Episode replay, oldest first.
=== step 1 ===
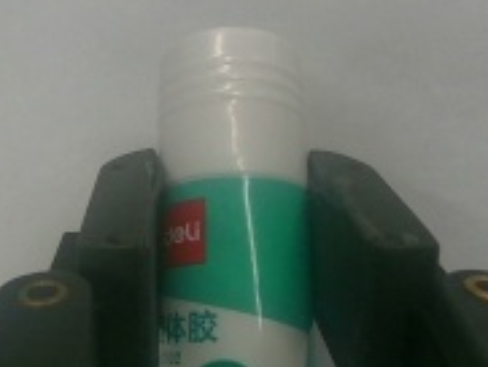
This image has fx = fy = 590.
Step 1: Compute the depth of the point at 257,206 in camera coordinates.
Around 9 cm.
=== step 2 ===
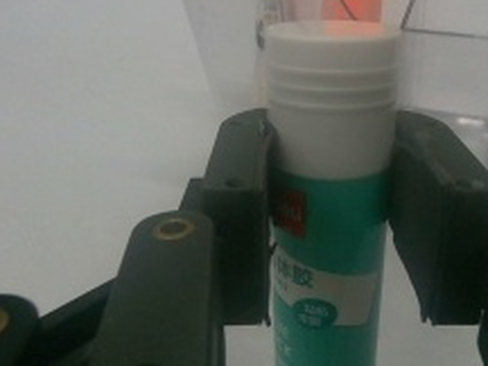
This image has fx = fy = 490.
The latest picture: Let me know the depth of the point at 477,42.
Around 15 cm.
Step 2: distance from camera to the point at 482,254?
Around 8 cm.
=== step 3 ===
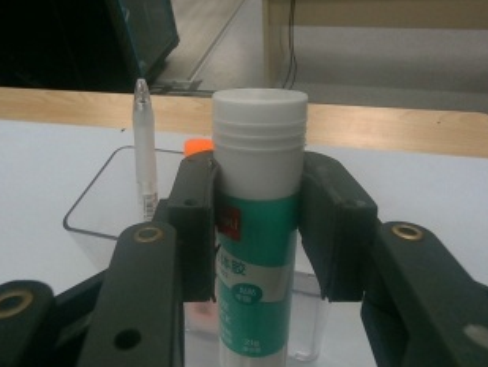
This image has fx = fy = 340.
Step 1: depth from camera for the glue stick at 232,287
Around 9 cm.
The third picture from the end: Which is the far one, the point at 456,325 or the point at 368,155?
The point at 368,155.
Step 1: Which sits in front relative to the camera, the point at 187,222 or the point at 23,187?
The point at 187,222.
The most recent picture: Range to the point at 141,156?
Around 18 cm.
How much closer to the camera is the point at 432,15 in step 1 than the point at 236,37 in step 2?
4 cm.
